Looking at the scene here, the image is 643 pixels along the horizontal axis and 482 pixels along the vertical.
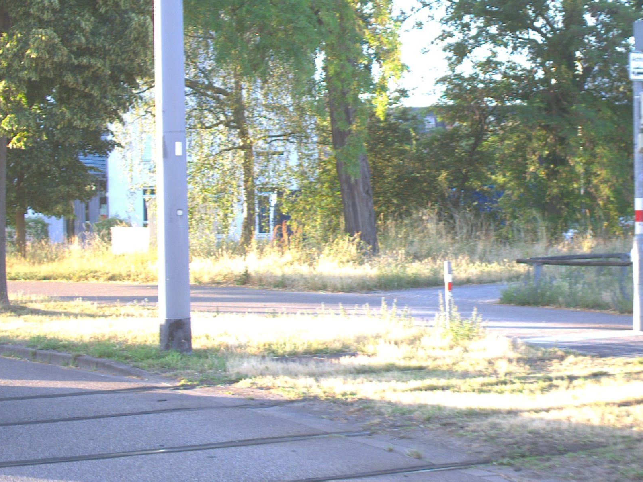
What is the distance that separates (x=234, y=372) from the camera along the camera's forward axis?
13.3 meters

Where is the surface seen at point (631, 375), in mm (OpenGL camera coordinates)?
(2901, -1251, -12870)

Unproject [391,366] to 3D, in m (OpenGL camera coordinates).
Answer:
(0.70, -1.24, -13.70)

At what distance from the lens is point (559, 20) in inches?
1411

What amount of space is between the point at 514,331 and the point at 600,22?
16.5 m

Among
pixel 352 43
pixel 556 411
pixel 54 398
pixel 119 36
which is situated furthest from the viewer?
pixel 352 43

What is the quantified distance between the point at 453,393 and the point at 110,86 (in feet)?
31.7

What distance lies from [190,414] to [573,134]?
22948 millimetres

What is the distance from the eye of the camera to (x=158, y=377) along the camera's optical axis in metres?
13.0

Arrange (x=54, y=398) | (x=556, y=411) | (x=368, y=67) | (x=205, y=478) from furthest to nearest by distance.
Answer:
(x=368, y=67)
(x=54, y=398)
(x=556, y=411)
(x=205, y=478)

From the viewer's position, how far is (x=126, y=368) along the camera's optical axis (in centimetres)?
1374

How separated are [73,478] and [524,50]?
26.2 meters

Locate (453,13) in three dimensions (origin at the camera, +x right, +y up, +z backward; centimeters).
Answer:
(335, 573, -3477)

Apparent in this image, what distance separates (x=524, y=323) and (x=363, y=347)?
387cm

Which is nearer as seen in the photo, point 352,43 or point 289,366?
point 289,366

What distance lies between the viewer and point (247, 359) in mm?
13972

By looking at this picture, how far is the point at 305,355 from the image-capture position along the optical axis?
14972mm

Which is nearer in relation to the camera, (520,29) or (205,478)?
(205,478)

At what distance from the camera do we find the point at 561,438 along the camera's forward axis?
30.2 ft

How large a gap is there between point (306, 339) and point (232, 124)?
84.8 feet

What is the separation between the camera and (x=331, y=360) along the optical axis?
1435cm

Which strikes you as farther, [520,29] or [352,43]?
[520,29]

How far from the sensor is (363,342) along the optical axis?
15.6 m
